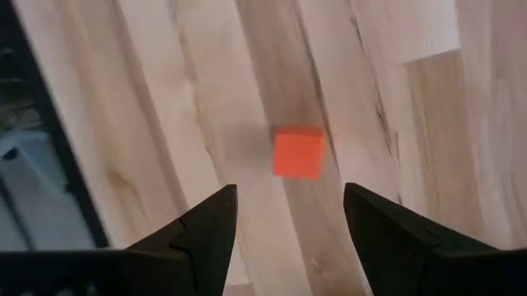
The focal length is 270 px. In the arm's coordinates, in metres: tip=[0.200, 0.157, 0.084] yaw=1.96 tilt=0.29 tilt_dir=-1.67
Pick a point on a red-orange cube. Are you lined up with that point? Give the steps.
Red-orange cube: pixel (299, 140)
Going straight down, the gripper lands at: (310, 157)
Gap right in the picture: about -0.008 m
Gap up in the picture: about 0.011 m
Picture right, in the arm's axes = (cos(yaw), sin(yaw)) = (cos(1.96), sin(1.96)) = (-0.379, 0.925)
Picture up, in the arm's axes = (-sin(yaw), cos(yaw)) = (-0.925, -0.379)
Move = gap right * picture right + gap up * picture up = -0.008 * (-0.379, 0.925) + 0.011 * (-0.925, -0.379) = (-0.007, -0.012) m
Target = tip + move = (0.200, 0.157) + (-0.007, -0.012) = (0.193, 0.145) m
Length of the move = sqrt((-0.007)^2 + (-0.012)^2) = 0.014 m
Lined up (within 0.02 m)? 0.014 < 0.02, so yes
